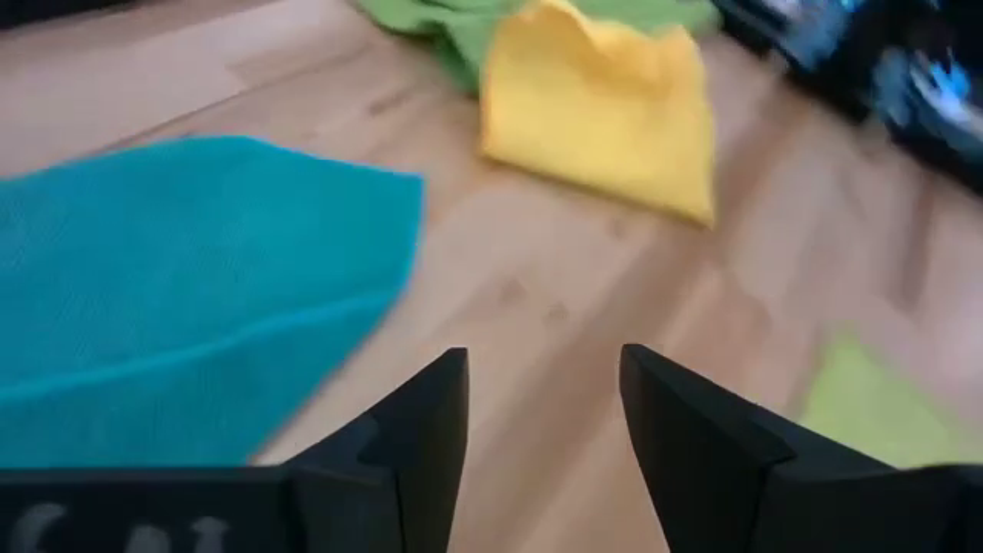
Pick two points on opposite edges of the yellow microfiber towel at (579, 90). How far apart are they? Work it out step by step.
Real size ≈ 16.1 cm
Endpoints: (487, 62), (712, 131)
Apparent size = √((712 − 487)² + (131 − 62)²) = 235 px
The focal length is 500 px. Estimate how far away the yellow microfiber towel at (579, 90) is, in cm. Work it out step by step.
Distance = focal length × real size ÷ apparent size = 500 × 16.1 ÷ 235 = 34.3 cm
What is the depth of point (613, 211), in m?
0.310
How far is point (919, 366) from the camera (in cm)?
30.9
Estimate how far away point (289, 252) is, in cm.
22.8
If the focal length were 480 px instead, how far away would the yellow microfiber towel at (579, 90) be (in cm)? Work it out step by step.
Distance = focal length × real size ÷ apparent size = 480 × 16.1 ÷ 235 = 32.9 cm
